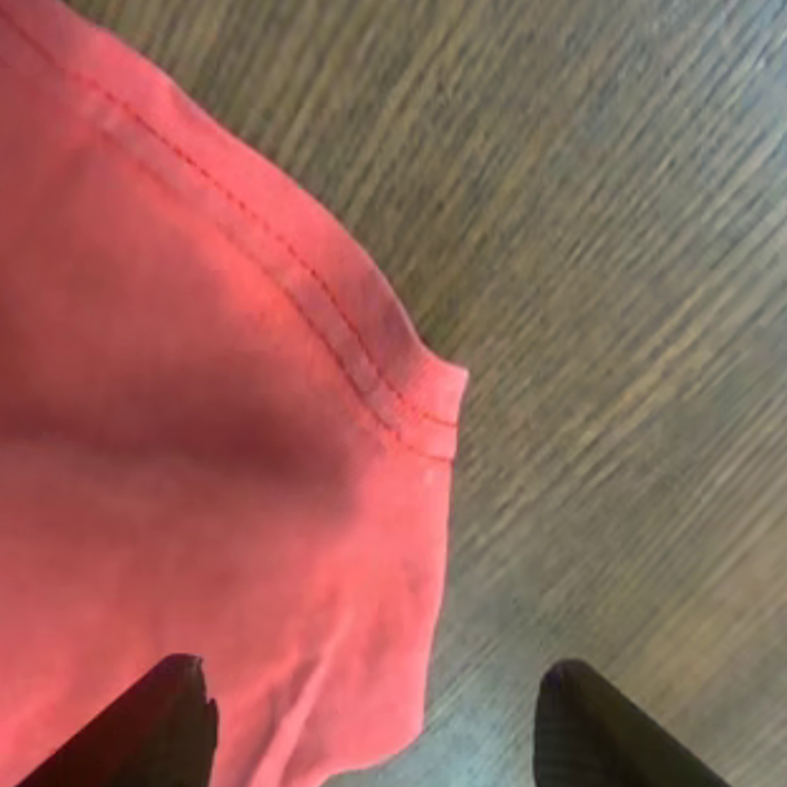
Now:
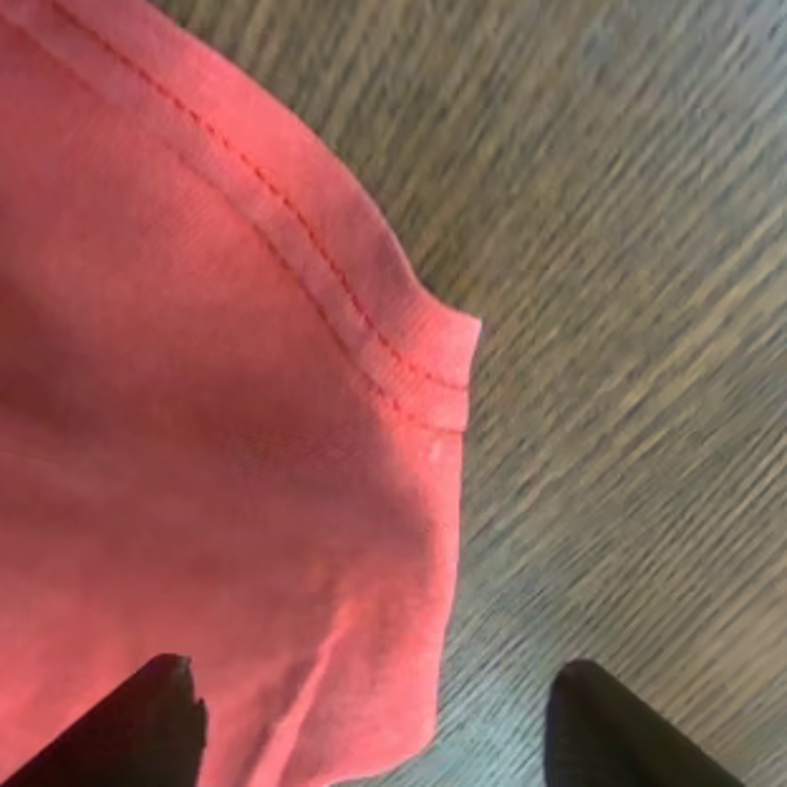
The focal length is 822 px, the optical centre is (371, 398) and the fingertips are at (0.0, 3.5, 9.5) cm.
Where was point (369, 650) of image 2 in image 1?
[367, 652]
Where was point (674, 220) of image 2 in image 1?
[622, 295]
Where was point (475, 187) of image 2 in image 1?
[464, 265]
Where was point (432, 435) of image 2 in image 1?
[427, 462]
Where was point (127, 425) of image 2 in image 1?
[166, 449]
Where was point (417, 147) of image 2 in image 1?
[418, 233]
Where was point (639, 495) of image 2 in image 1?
[597, 517]
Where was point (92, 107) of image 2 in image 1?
[159, 194]
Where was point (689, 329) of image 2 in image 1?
[634, 382]
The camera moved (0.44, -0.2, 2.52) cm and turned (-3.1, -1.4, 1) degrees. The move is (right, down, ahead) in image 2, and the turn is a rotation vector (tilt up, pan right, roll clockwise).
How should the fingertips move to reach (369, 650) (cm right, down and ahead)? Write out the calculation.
In image 1: (367, 652)
Lens distortion: small
With the camera's turn undone = (367, 652) rotated by (3.1, 1.4, -1) degrees = (391, 604)
Shift in y = 604 - 650 = -46 px
Pixels from centre = 604 - 398 = 206 px
Depth = (focal length * move down - pixels from centre * move ahead) / shift = (822 * (-0.2) - 206 * 2.52) / (-46) = (-164.4 - 519.12) / (-46) = -683.52 / (-46) = 14.9 cm
Right of the camera = (x - centre x) * depth / focal length = (369 - 371) * 14.9 / 822 = 0.0 cm
Down from the camera = (y - centre y) * depth / focal length = (650 - 398) * 14.9 / 822 = 4.6 cm
From the fingertips = (right, down, depth) - fingertips = (0.0, 4.6, 14.9) - (0.0, 3.5, 9.5) = (0.0, 1.1, 5.4) cm
Between the fingers? no
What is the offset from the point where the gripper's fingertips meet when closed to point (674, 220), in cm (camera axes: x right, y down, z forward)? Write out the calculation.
In image 1: (622, 295)
Lens distortion: small
With the camera's turn undone = (622, 295) rotated by (3.1, 1.4, -1) degrees = (644, 244)
Shift in x = 644 - 674 = -30 px
Pixels from centre = 644 - 371 = 273 px
Depth = (focal length * move right - pixels from centre * move ahead) / shift = (822 * 0.44 - 273 * 2.52) / (-30) = (361.68 - 687.96) / (-30) = -326.28 / (-30) = 10.9 cm
Right of the camera = (x - centre x) * depth / focal length = (674 - 371) * 10.9 / 822 = 4.0 cm
Down from the camera = (y - centre y) * depth / focal length = (220 - 398) * 10.9 / 822 = -2.4 cm
From the fingertips = (right, down, depth) - fingertips = (4.0, -2.4, 10.9) - (0.0, 3.5, 9.5) = (4.0, -5.9, 1.4) cm
Between the fingers? no
